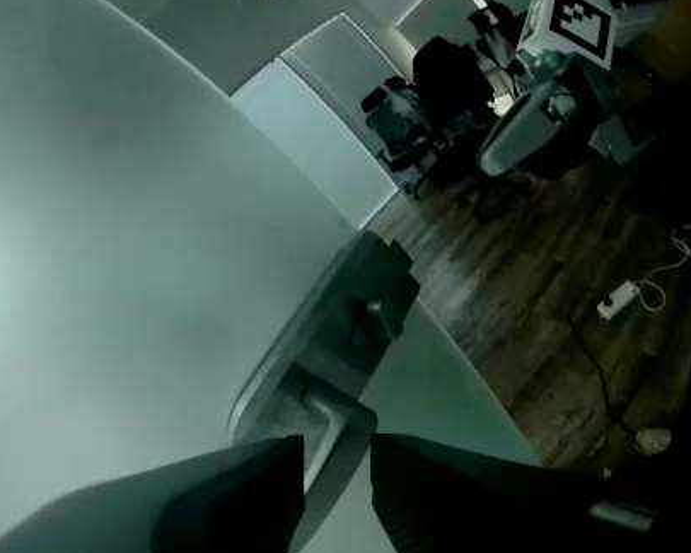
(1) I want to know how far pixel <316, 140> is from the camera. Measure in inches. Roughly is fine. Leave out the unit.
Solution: 117
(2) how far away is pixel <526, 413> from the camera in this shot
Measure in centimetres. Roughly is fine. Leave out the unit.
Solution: 78
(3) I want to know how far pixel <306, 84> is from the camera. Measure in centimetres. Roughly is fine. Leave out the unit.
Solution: 277
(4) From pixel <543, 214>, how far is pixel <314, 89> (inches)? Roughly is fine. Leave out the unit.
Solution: 111
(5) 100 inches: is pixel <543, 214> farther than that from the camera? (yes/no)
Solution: no
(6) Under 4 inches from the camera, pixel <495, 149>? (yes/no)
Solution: no
